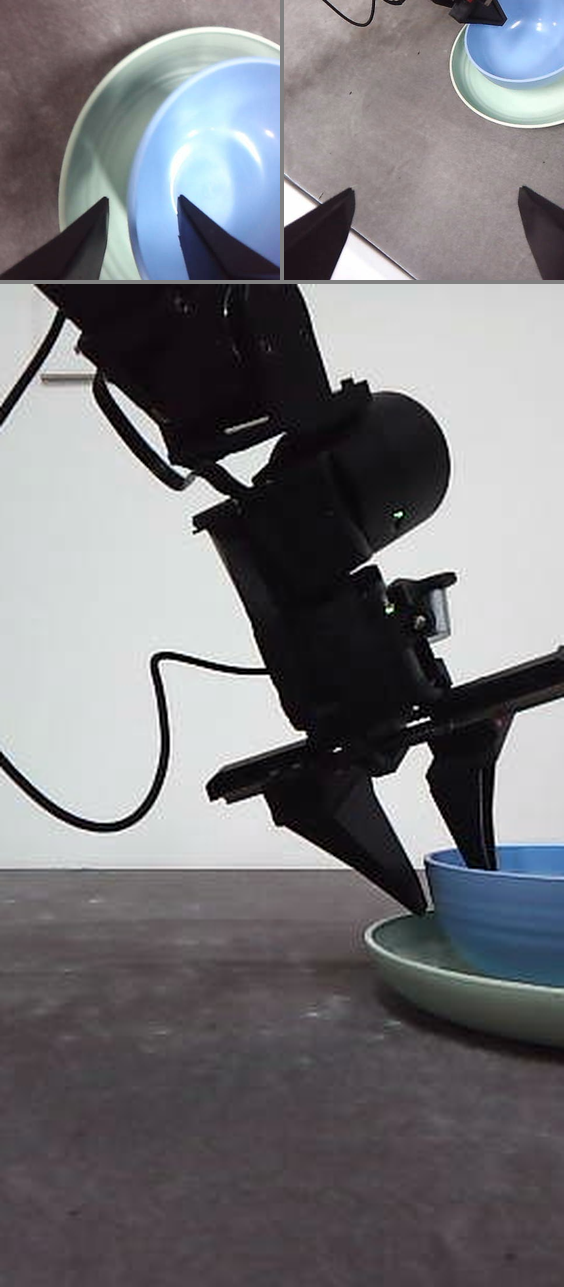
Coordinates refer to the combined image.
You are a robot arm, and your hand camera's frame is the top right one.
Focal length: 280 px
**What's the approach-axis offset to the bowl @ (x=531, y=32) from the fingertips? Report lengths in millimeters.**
298 mm

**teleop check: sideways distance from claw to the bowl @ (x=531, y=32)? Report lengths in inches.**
5.0 in to the right

